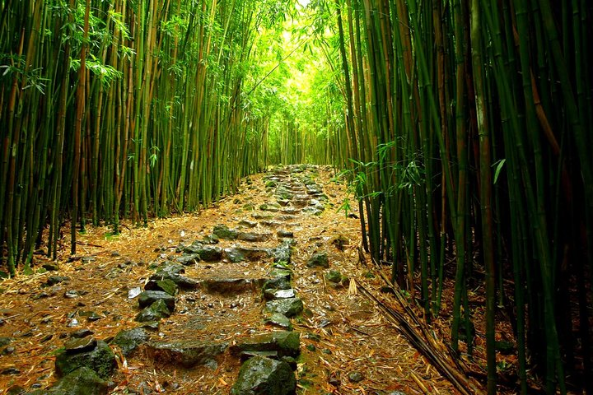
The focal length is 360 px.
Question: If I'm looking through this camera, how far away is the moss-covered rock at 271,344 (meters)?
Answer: Approx. 2.134m.

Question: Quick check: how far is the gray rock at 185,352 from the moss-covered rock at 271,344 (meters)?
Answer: Approx. 0.503m.

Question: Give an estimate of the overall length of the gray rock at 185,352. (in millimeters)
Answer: Approx. 457mm.

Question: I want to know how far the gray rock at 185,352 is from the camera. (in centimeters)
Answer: Approx. 211.0cm.

